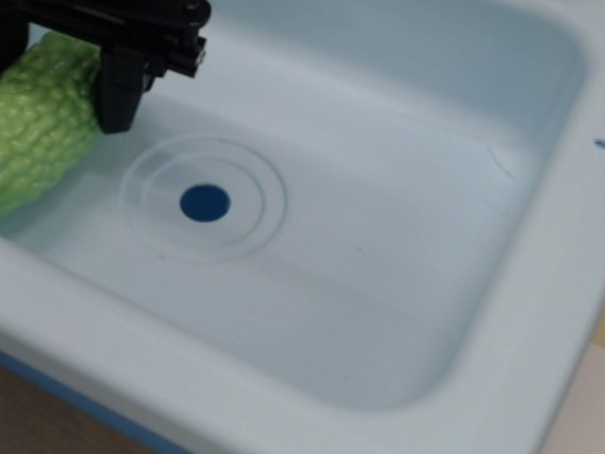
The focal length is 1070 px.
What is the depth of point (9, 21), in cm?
38.3
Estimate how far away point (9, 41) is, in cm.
39.0
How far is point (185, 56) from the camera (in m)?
0.343
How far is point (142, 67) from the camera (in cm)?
34.1
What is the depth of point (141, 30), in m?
0.340
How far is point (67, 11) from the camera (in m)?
0.349
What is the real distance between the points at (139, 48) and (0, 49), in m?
0.070
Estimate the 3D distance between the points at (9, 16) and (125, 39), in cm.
6.2
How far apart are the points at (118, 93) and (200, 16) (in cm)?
4.6
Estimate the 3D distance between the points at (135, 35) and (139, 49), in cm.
0.5
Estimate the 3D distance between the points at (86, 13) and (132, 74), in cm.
2.6
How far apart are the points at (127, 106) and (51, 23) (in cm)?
3.7
